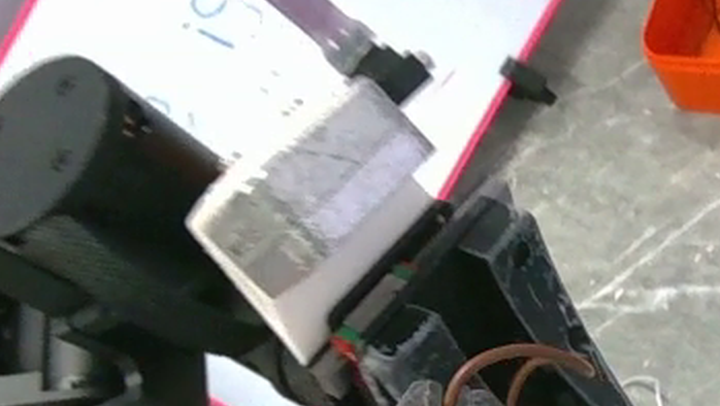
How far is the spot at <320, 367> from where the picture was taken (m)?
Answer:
About 0.225 metres.
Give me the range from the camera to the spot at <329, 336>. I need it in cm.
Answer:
About 21.9 centimetres.
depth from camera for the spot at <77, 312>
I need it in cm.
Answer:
About 29.2 centimetres.
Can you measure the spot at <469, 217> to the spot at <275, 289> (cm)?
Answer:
About 6.3 centimetres.
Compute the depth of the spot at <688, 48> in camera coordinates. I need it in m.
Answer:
About 0.562 metres.
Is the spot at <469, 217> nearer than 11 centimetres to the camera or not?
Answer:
No.
